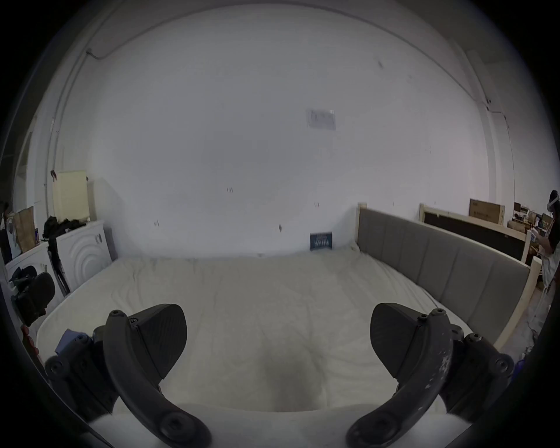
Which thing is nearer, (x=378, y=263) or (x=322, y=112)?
(x=378, y=263)

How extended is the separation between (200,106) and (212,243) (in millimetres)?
1037

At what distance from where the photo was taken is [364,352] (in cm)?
35.4

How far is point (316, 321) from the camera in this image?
51.6 centimetres

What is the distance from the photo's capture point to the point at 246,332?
1.560ft

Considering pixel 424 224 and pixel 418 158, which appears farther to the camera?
pixel 418 158

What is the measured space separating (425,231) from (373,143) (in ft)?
3.01

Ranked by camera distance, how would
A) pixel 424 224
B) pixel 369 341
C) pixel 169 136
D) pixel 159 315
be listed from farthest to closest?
pixel 169 136 > pixel 424 224 > pixel 369 341 > pixel 159 315

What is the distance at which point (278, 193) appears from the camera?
3.719ft

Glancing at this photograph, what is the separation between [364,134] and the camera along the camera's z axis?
3.593 ft

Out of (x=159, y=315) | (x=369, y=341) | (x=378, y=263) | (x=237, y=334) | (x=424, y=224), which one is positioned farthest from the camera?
(x=378, y=263)

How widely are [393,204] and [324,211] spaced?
0.68 metres

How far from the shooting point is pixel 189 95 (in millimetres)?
882

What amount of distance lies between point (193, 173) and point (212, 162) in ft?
0.53

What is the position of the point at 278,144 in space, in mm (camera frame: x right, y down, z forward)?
(-12, -555, 1058)

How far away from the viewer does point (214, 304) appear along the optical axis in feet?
2.02

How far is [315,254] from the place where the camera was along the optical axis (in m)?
1.11

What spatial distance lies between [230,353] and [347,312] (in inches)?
17.18

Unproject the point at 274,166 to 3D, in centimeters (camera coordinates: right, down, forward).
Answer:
(-3.6, -39.9, 109.1)

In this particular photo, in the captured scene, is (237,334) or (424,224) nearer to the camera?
(237,334)

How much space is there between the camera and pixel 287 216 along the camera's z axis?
3.850ft

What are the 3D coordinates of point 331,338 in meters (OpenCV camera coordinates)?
(0.165, 0.363, 0.433)

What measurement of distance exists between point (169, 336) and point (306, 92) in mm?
1419
